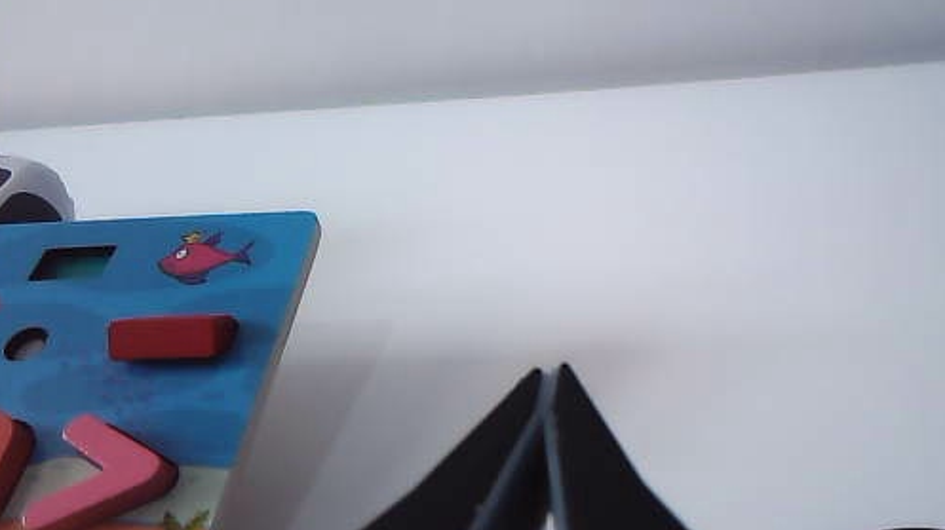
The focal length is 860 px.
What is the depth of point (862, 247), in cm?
34.0
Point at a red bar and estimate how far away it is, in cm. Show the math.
Pixel: (147, 337)
Edges: (108, 340), (234, 335)
Apparent size = √((234 − 108)² + (340 − 335)²) = 126 px
Physical size ≈ 3.3 cm
Depth = focal length × physical size / apparent size = 860 × 3.3 / 126 = 22.5 cm
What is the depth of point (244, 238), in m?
0.27
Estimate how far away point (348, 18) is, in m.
0.53
